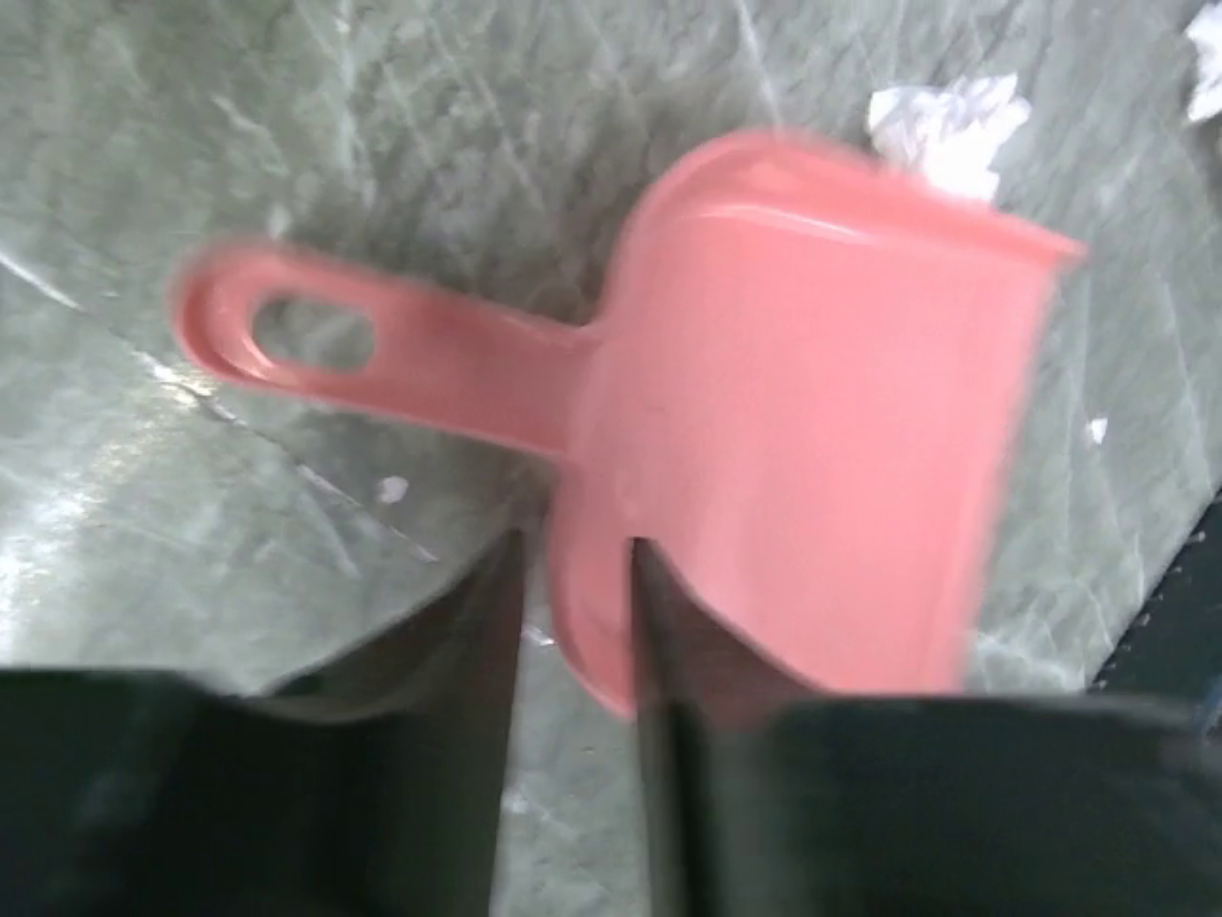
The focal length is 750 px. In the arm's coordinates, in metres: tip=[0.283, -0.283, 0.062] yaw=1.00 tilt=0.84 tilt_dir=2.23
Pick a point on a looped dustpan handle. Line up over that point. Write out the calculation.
Looped dustpan handle: at (461, 363)
Going straight down, the gripper lands at: (520, 512)
Error right in the picture ≈ -0.016 m
Error up in the picture ≈ 0.037 m
Picture right, in the arm's axes = (cos(yaw), sin(yaw)) = (cos(1.00), sin(1.00)) = (0.540, 0.841)
Picture up, in the arm's axes = (-sin(yaw), cos(yaw)) = (-0.841, 0.540)
Move = error right · picture right + error up · picture up = -0.016 · (0.540, 0.841) + 0.037 · (-0.841, 0.540) = (-0.040, 0.007) m
Goal = tip + move = (0.283, -0.283) + (-0.040, 0.007) = (0.243, -0.276) m
Length of the move = √((-0.040)² + 0.007²) = 0.041 m
Lined up already (within 0.02 m)? 0.041 ≥ 0.02, so no
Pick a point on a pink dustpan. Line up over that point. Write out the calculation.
Pink dustpan: at (787, 400)
Going straight down, the gripper lands at: (520, 512)
Error right in the picture ≈ 0.075 m
Error up in the picture ≈ 0.029 m
Picture right, in the arm's axes = (cos(yaw), sin(yaw)) = (cos(1.00), sin(1.00)) = (0.540, 0.841)
Picture up, in the arm's axes = (-sin(yaw), cos(yaw)) = (-0.841, 0.540)
Move = error right · picture right + error up · picture up = 0.075 · (0.540, 0.841) + 0.029 · (-0.841, 0.540) = (0.016, 0.079) m
Goal = tip + move = (0.283, -0.283) + (0.016, 0.079) = (0.299, -0.204) m
Length of the move = √(0.016² + 0.079²) = 0.081 m
Lined up already (within 0.02 m)? 0.081 ≥ 0.02, so no
